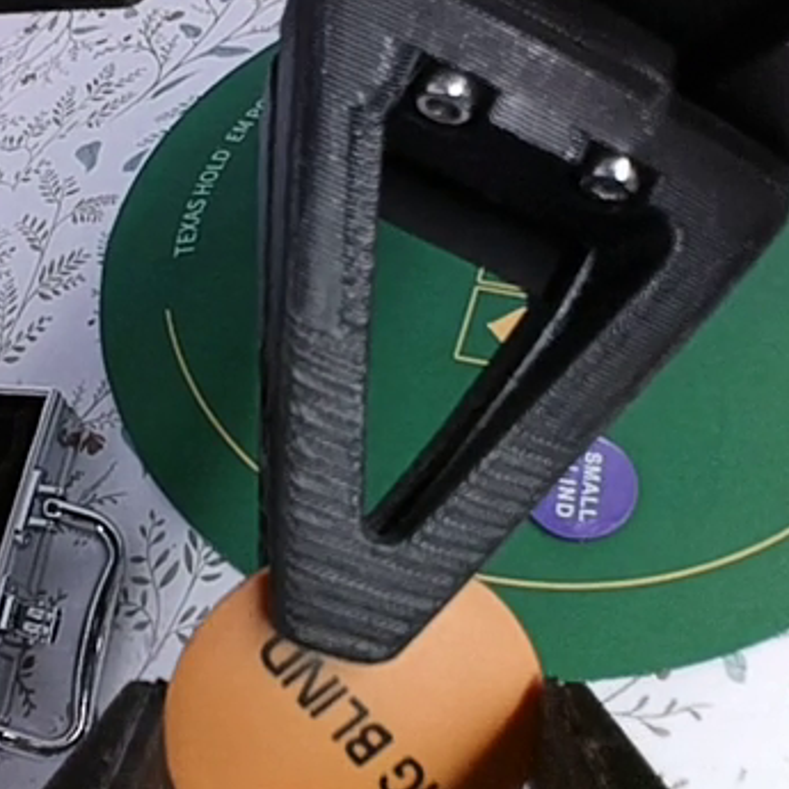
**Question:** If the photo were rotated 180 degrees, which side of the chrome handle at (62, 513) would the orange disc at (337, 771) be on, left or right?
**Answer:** Left

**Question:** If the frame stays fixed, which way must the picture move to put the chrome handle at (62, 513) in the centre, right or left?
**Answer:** Right

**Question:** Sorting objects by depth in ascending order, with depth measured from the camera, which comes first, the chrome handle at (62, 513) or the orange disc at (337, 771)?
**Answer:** The orange disc

